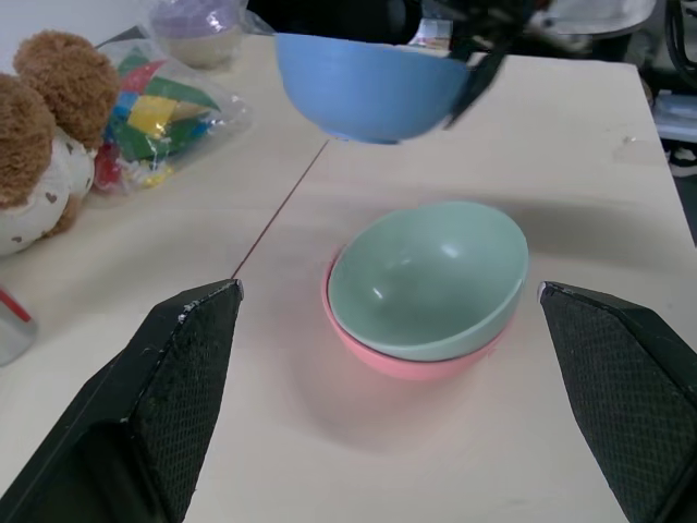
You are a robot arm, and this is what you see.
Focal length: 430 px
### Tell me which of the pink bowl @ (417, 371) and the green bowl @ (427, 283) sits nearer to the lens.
pink bowl

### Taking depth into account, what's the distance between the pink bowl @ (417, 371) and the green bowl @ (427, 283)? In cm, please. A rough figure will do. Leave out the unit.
10

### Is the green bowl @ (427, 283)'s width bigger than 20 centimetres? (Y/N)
N.

